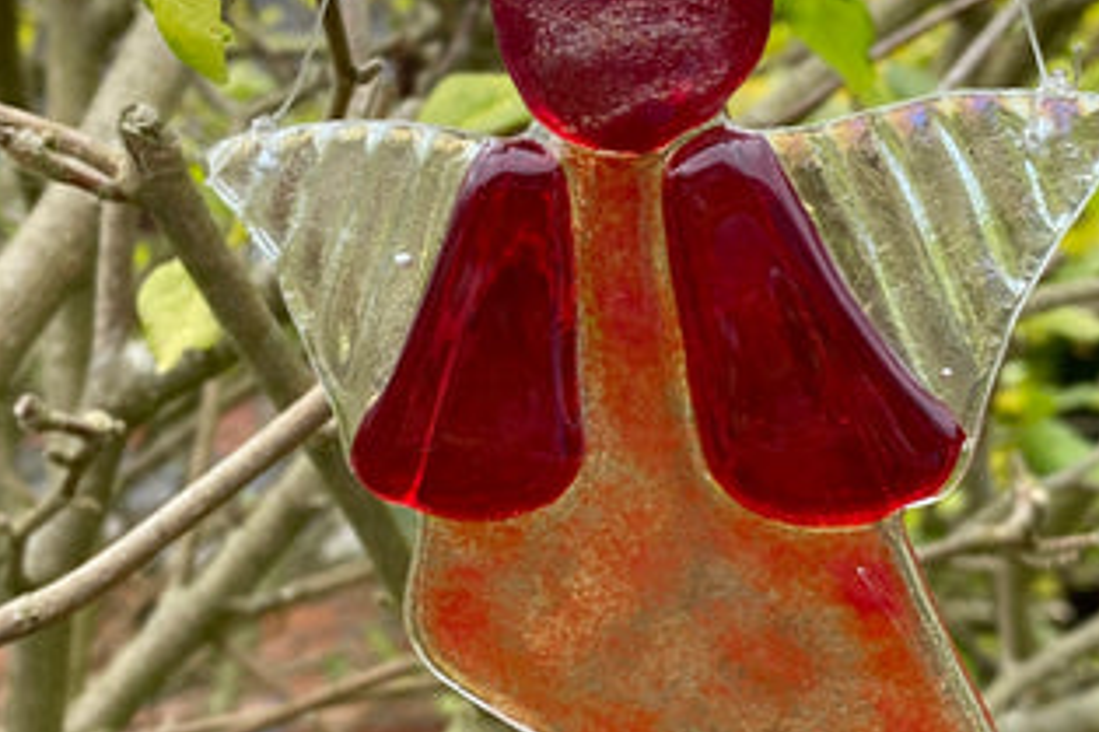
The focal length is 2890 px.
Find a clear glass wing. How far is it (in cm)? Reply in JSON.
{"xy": [953, 215], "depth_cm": 32.2}
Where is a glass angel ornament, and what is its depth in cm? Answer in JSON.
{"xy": [680, 366], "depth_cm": 33.6}
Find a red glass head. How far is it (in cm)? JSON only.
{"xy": [628, 8], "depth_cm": 30.6}
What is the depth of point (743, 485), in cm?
33.9
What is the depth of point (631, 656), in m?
0.347
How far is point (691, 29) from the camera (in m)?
0.307
